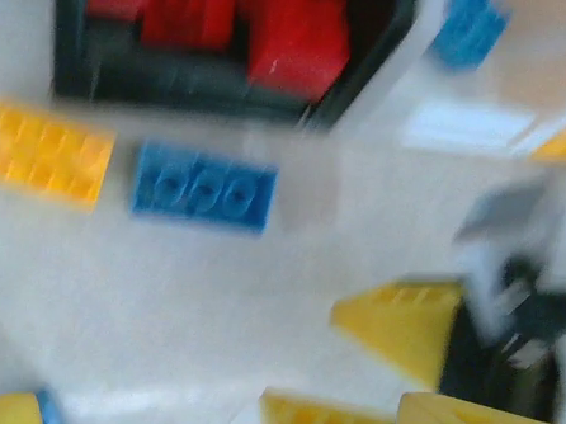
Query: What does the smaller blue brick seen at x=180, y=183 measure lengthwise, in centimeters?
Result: At its longest, the smaller blue brick seen at x=180, y=183 measures roughly 6.3 cm.
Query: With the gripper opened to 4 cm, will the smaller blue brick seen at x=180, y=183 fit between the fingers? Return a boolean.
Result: True
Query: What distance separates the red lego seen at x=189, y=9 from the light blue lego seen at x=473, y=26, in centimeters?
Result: From the red lego seen at x=189, y=9 to the light blue lego seen at x=473, y=26 it is 14.9 cm.
